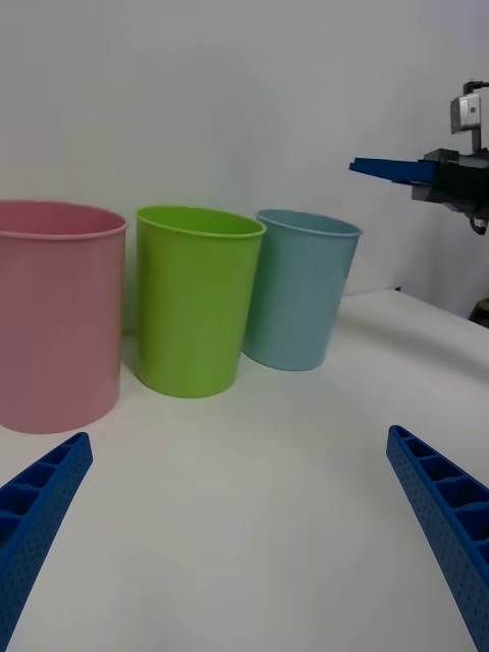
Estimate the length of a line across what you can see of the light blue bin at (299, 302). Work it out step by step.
True size ~ 25.2 cm
Edges: (289, 370), (310, 214)
Apparent size = sqrt((310 - 289)**2 + (370 - 214)**2) = 157 px
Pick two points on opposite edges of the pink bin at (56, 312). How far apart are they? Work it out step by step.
True size ~ 25.1 cm
Edges: (63, 203), (63, 431)
Apparent size = 431 - 203 = 228 px
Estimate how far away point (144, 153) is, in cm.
51.9
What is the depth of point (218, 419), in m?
0.475
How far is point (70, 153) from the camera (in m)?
0.471
